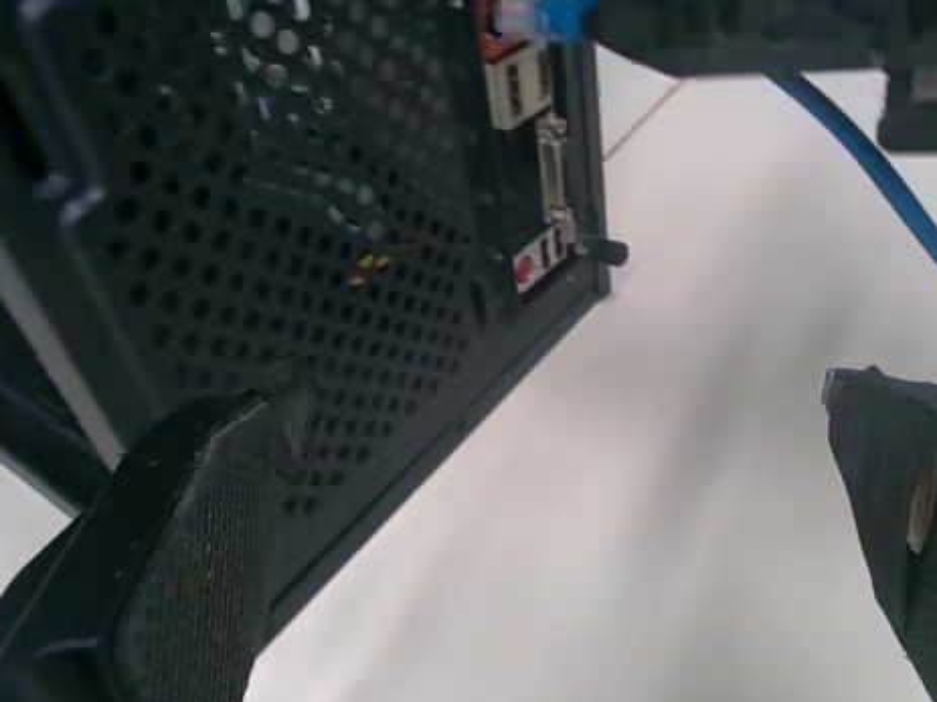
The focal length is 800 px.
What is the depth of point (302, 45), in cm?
16.8
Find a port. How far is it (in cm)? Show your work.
Pixel: (517, 79)
Opposite edges: (514, 51), (524, 122)
Size in the image = sqrt((524 - 514)^2 + (122 - 51)^2) = 72 px
Actual size ≈ 2.1 cm
Distance = focal length * actual size / size in the image = 800 * 2.1 / 72 = 23.3 cm
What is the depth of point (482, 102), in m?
0.222
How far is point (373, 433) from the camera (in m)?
0.222
